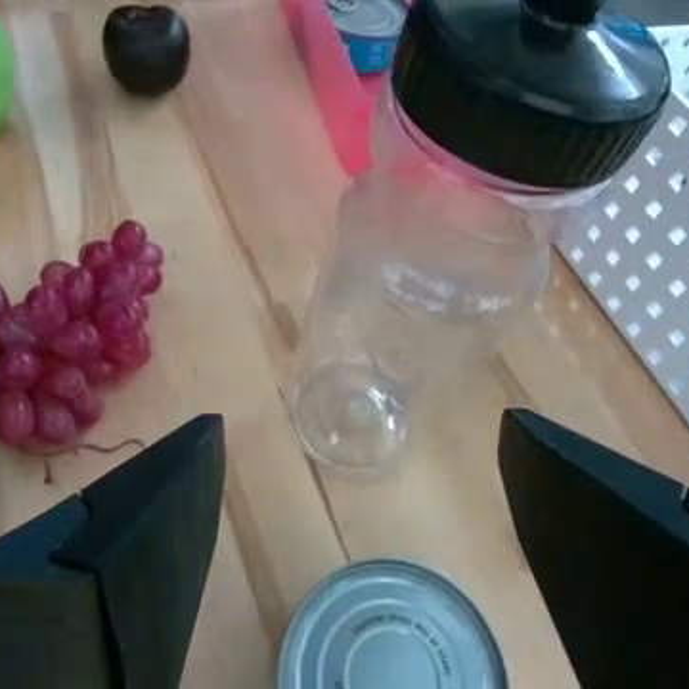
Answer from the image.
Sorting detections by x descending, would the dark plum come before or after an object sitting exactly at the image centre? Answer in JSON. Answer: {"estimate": "after"}
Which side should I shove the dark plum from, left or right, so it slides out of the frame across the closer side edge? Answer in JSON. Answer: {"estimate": "right"}
